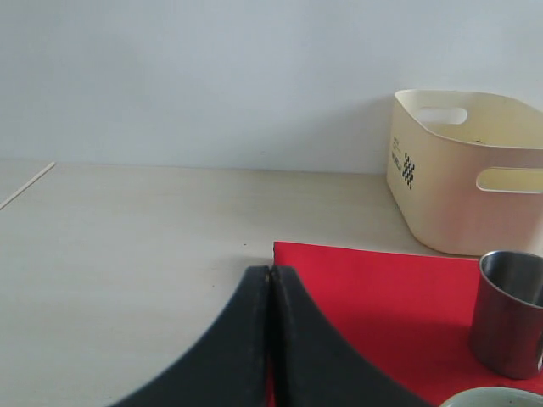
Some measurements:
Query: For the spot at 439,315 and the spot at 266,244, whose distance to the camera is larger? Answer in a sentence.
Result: My answer is the spot at 266,244.
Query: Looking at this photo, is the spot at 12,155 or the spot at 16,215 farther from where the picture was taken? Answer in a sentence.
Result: The spot at 12,155 is farther.
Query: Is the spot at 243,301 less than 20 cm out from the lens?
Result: yes
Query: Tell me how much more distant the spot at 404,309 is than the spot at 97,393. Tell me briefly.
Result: By about 7.9 cm.
